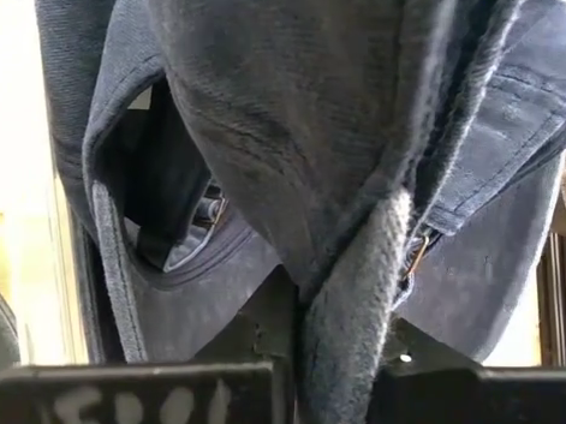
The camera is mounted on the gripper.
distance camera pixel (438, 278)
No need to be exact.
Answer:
17 centimeters
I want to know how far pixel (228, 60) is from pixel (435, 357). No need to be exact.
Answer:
7 centimeters
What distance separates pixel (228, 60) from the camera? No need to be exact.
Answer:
8 centimeters
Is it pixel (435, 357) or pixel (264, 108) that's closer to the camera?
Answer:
Pixel (435, 357)
